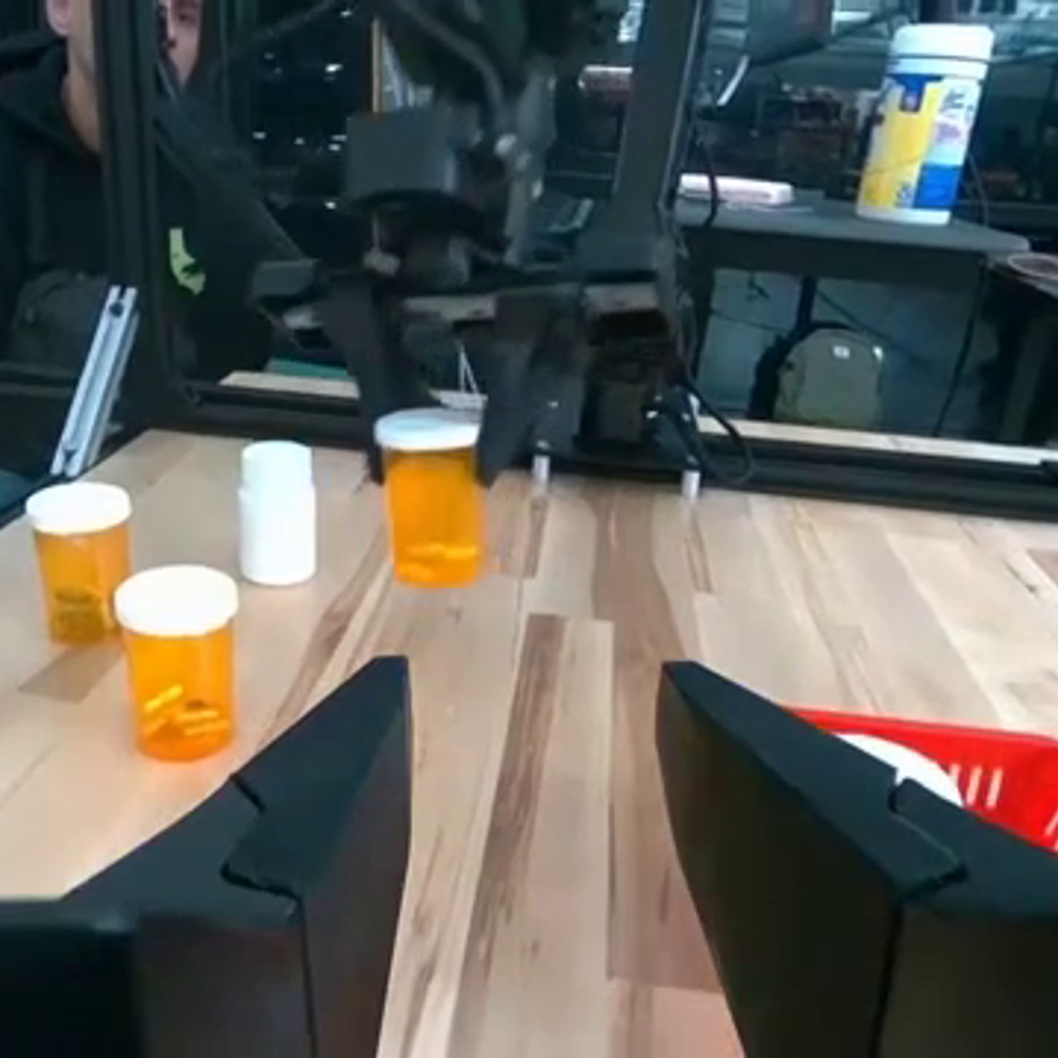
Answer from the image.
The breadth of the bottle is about 4.0cm.
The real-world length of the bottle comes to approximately 7.8cm.
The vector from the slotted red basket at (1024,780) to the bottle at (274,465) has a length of 35.6cm.
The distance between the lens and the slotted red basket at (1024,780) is 32.0cm.
